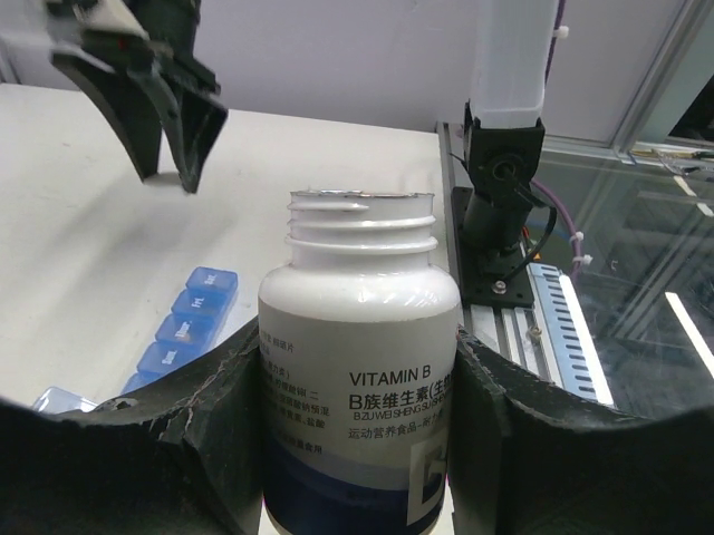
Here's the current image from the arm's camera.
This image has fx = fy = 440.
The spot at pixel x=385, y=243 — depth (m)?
About 0.094 m
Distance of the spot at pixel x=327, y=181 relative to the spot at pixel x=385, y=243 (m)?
About 0.475 m
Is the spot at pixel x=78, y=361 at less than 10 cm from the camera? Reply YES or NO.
NO
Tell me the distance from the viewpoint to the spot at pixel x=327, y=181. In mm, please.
About 554 mm
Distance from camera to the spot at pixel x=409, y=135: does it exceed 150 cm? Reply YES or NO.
NO
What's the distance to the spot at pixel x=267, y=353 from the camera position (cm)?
About 10.1 cm
